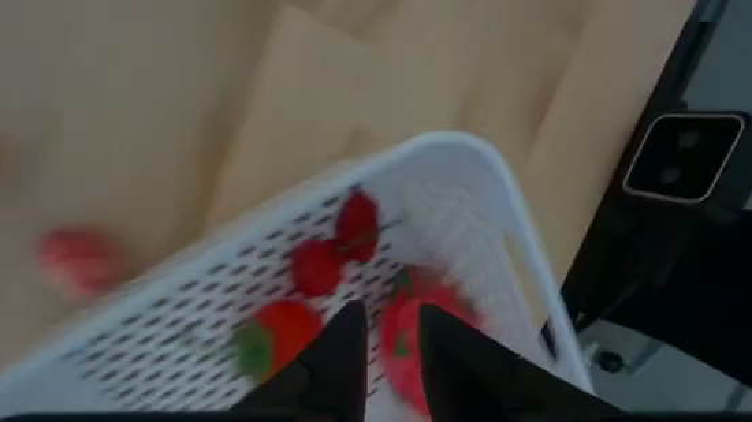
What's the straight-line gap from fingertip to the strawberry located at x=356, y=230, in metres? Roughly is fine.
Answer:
about 0.09 metres
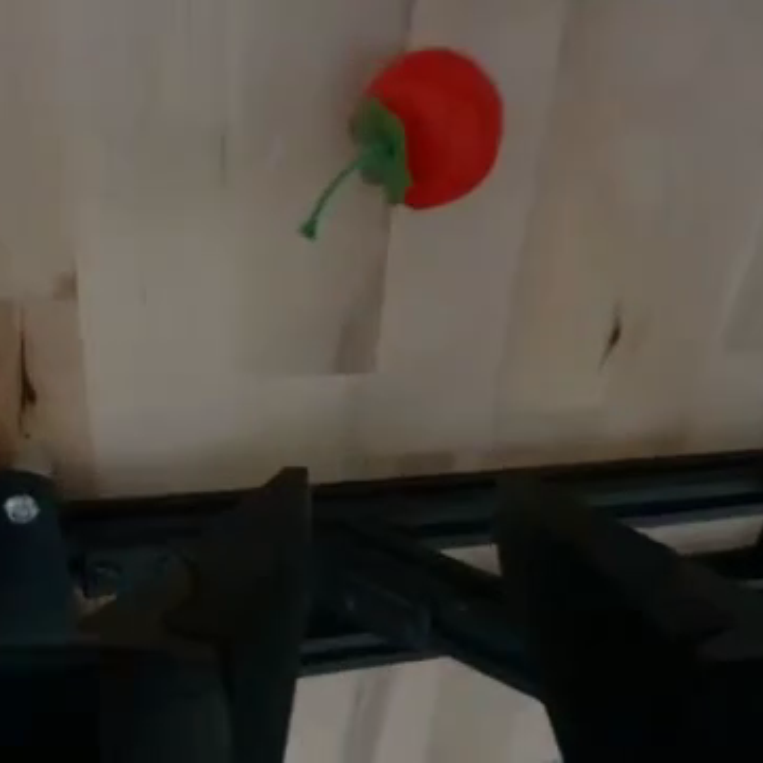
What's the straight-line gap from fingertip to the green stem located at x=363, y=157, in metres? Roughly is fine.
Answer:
about 0.10 metres
